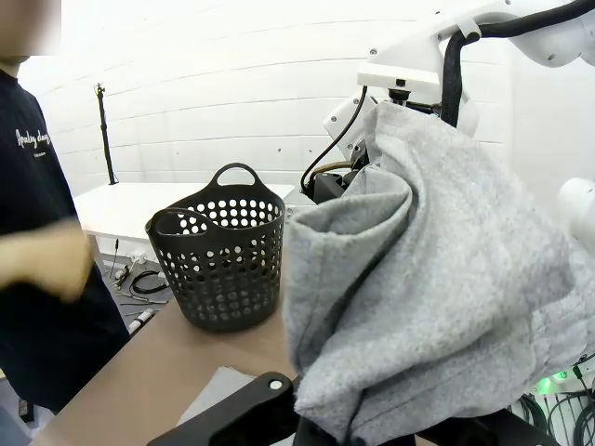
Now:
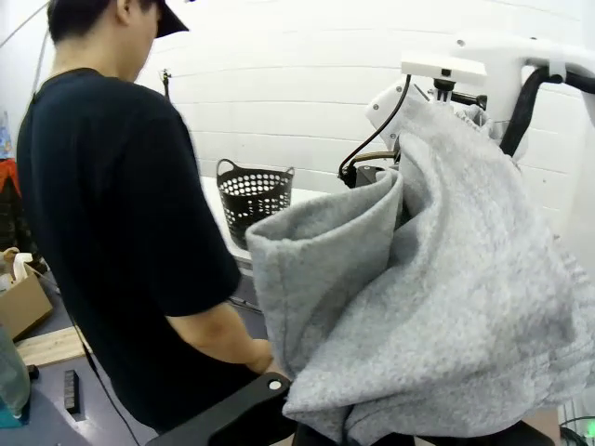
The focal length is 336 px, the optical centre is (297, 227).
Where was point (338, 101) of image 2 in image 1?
[260, 100]
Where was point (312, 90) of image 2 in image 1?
[236, 92]
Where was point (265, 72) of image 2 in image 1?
[193, 80]
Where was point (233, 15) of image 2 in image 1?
[163, 29]
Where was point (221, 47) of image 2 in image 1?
[154, 61]
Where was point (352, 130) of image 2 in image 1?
[275, 126]
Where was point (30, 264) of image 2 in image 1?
out of view
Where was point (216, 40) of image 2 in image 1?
[148, 55]
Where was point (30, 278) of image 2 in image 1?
out of view
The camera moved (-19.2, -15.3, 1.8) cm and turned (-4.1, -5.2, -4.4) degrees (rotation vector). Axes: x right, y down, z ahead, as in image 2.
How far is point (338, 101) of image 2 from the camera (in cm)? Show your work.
In image 1: (260, 100)
Lens distortion: too large to triangulate
Estimated depth ≈ 158.9 cm
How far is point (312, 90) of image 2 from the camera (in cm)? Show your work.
In image 1: (236, 92)
Lens distortion: too large to triangulate
Estimated depth ≈ 161.8 cm
